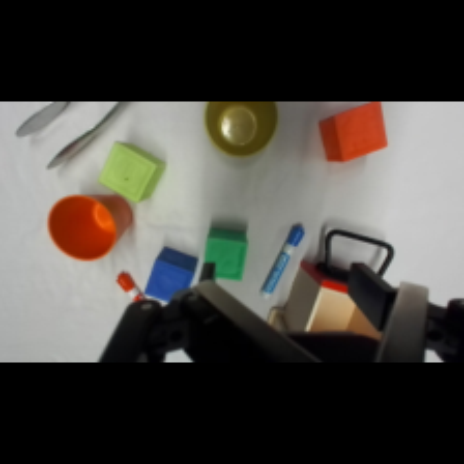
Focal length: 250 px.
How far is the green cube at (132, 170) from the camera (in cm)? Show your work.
Real size ≈ 5.9 cm
Endpoints: (121, 193), (142, 150)
Size in pixels = √((142 − 121)² + (193 − 150)²) = 48 px
Distance from the camera = focal length × real size / size in pixels = 250 × 5.9 / 48 = 30.7 cm
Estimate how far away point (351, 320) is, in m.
0.414
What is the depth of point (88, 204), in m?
0.346
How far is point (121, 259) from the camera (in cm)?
38.9
